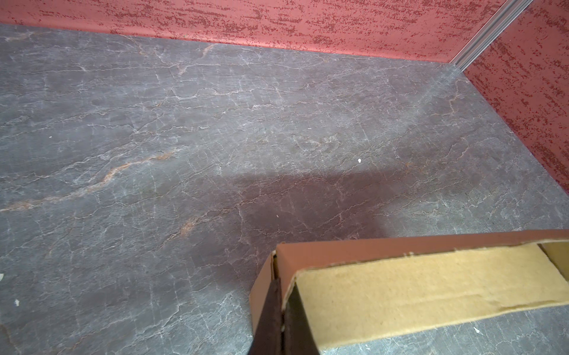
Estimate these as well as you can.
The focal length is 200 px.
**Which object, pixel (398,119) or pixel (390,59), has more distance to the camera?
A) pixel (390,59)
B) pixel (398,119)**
A

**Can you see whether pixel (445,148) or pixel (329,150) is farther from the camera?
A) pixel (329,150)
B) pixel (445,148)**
B

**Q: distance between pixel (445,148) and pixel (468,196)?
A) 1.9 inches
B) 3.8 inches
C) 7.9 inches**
B

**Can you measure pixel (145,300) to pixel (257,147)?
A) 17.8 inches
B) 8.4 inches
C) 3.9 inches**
B

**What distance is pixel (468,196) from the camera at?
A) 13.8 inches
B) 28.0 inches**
A

